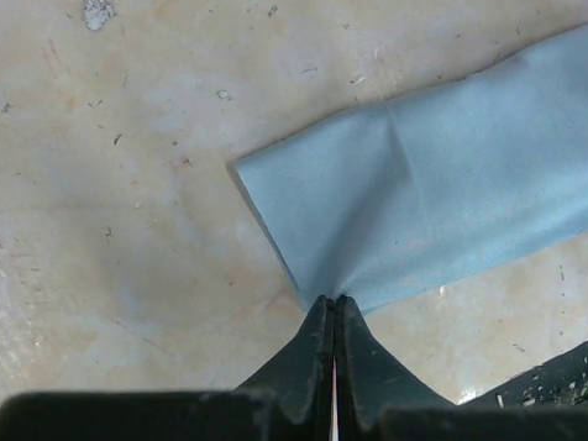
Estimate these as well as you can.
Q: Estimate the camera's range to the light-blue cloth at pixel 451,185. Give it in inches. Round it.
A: About 6 in.
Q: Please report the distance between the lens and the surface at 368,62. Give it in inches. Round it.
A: Maybe 6 in.
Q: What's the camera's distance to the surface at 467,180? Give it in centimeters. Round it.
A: That's 15 cm.
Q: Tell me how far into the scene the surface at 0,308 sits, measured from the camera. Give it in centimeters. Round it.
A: I'd say 14 cm.
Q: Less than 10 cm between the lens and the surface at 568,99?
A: No
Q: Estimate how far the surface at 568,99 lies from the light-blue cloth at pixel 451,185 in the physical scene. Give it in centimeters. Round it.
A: I get 5 cm.
